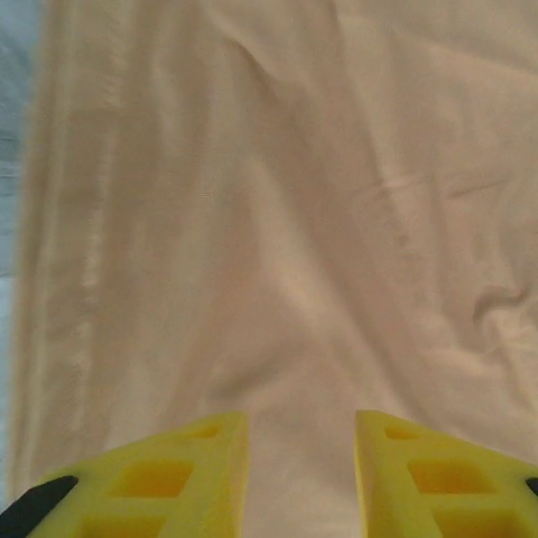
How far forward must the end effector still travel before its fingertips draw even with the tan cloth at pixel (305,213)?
8.0 cm
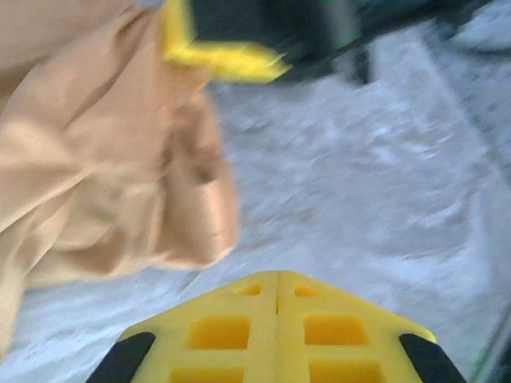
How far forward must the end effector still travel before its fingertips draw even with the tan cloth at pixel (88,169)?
7.3 cm
